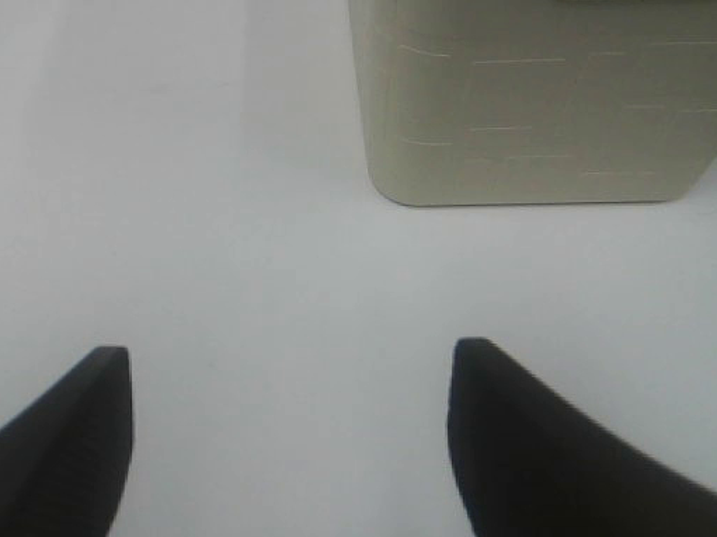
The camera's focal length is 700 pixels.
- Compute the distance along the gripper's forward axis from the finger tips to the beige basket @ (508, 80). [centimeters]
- 27.4 centimeters
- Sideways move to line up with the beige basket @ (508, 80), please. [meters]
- Right 0.125 meters
